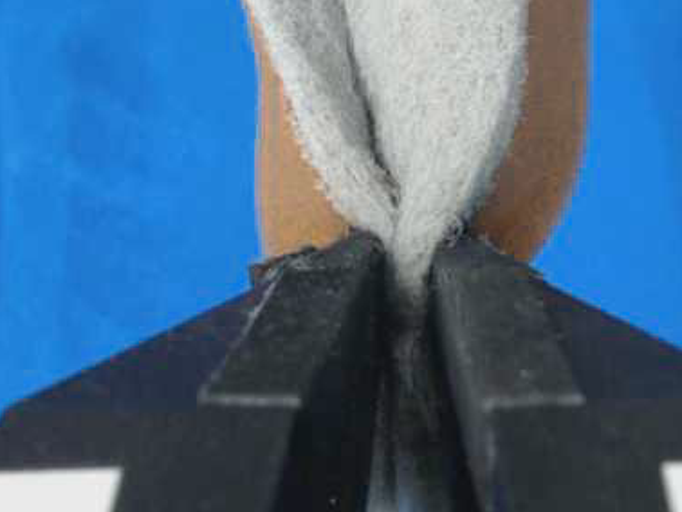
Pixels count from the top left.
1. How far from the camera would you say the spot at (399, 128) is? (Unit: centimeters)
I'd say 15.7 cm.
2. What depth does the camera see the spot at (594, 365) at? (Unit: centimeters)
I'd say 9.0 cm.
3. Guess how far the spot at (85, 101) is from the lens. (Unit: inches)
I'd say 13.0 in.
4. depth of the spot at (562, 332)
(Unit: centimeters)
I'd say 9.9 cm.
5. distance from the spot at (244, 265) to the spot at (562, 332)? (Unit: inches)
Looks like 8.4 in.
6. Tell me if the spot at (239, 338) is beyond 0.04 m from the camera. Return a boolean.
true
